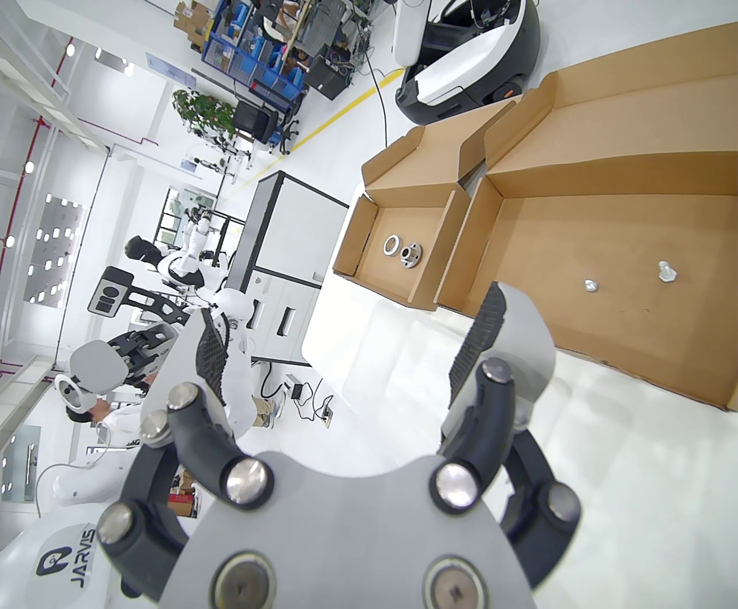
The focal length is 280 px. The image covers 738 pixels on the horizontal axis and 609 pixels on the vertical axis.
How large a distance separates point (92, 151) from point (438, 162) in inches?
272.57

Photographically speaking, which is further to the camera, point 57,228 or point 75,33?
point 57,228

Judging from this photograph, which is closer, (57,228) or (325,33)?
(325,33)

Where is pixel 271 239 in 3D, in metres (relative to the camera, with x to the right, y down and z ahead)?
(-0.307, -0.211, 1.019)

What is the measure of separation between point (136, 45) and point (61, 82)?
1.53 metres

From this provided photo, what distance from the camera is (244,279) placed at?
3.296 feet

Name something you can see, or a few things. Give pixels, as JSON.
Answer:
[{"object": "smaller ring", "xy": [392, 244]}]

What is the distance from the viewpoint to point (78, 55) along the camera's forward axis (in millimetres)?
3861

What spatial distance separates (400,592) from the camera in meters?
0.04

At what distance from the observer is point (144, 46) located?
3.44 m

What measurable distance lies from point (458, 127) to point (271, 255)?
0.73 m

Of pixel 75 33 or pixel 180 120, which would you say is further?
pixel 180 120

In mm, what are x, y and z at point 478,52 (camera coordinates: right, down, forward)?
(546, -1070, 1125)

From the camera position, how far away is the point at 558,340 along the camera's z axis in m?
0.34

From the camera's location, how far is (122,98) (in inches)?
180.19

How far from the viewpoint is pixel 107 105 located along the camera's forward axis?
4.52 meters

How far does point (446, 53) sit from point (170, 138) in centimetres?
581.2

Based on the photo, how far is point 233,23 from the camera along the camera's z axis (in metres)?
3.79
